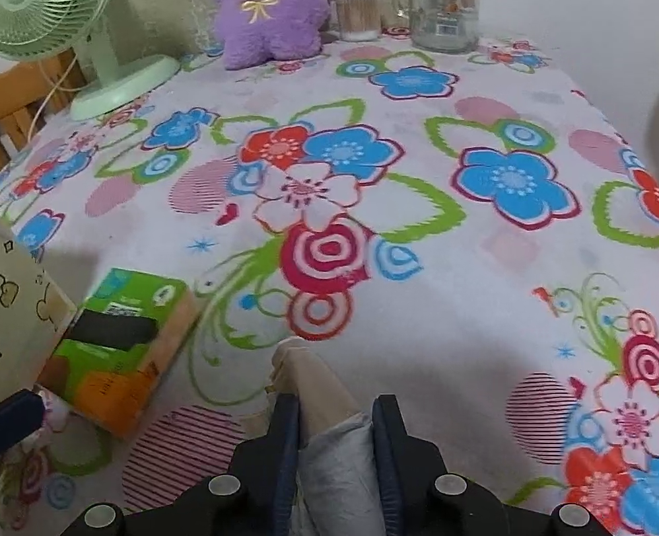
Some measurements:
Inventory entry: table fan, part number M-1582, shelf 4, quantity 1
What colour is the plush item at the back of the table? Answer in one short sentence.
The plush item is purple.
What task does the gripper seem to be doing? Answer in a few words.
Picking up or holding crumpled, paper-like material
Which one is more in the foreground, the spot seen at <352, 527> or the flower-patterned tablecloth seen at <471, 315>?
the spot seen at <352, 527>
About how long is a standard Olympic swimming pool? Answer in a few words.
50 metres
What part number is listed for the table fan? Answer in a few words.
M-1582
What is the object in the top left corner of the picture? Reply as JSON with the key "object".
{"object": "fan"}
